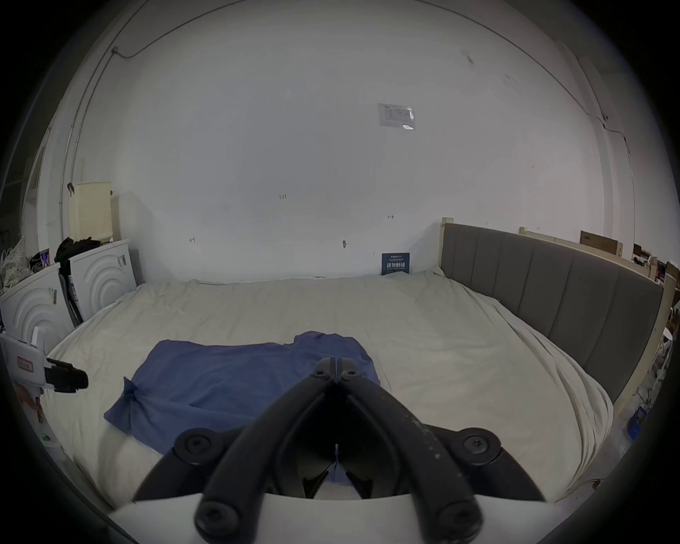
farther object (the spot at pixel 351,372 | the spot at pixel 220,166) = spot at pixel 220,166
the spot at pixel 393,271 distance to camera (centimeters) = 121.0
direct distance the spot at pixel 393,271–the spot at pixel 306,199 (centimeters) = 66.5
the spot at pixel 240,276 depth value (centimeters) = 115.7
greater camera distance (the spot at pixel 166,319, the spot at pixel 229,234) = spot at pixel 229,234
the spot at pixel 306,199 range from camera (centimeters) = 106.2
straight-line distance the spot at pixel 220,166 to the spot at pixel 240,276 (centimeters) = 69.4
